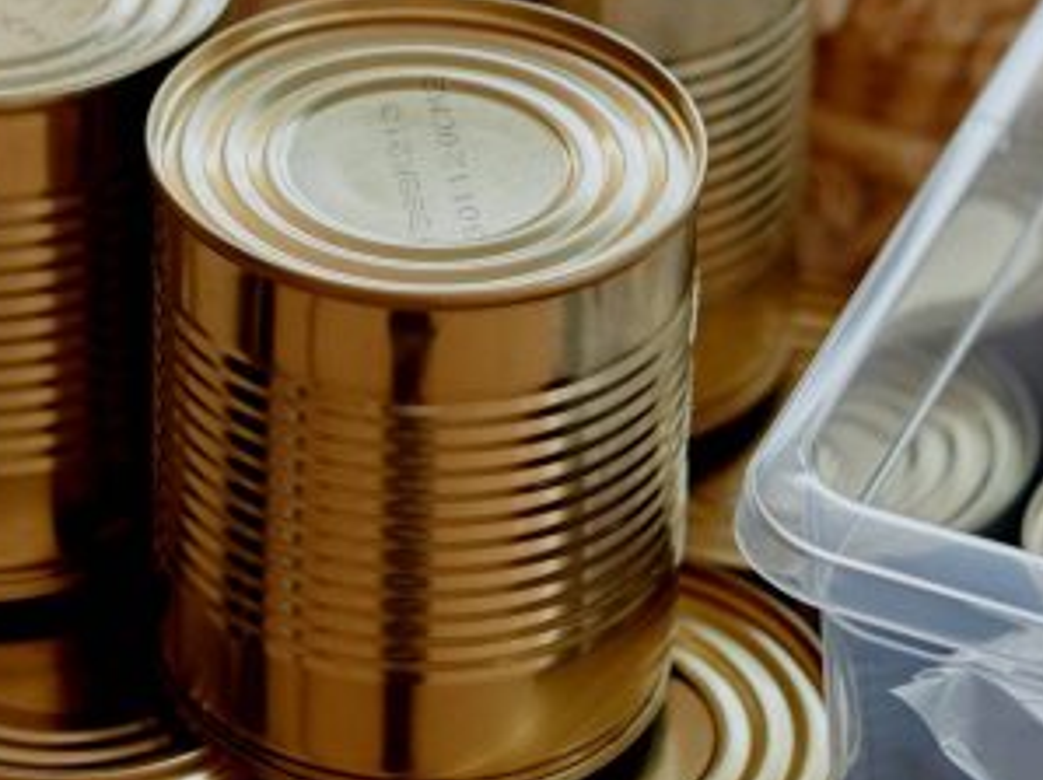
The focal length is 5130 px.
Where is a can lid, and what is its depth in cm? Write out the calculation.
Position in the image: (428, 145)
Opposite edges: (148, 131), (701, 159)
Span in pixels = √((701 − 148)² + (159 − 131)²) = 554 px
Real span ≈ 8.8 cm
Distance from the camera = focal length × real span ÷ span in pixels = 5130 × 8.8 ÷ 554 = 81.5 cm
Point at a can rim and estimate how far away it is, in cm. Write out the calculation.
Position in the image: (453, 264)
Opposite edges: (145, 145), (705, 152)
Span in pixels = √((705 − 145)² + (152 − 145)²) = 560 px
Real span ≈ 8.9 cm
Distance from the camera = focal length × real span ÷ span in pixels = 5130 × 8.9 ÷ 560 = 81.5 cm
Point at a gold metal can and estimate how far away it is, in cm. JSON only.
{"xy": [421, 390], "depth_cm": 77.5}
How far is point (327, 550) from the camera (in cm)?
79.4
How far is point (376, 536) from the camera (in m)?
0.789
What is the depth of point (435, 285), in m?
0.775
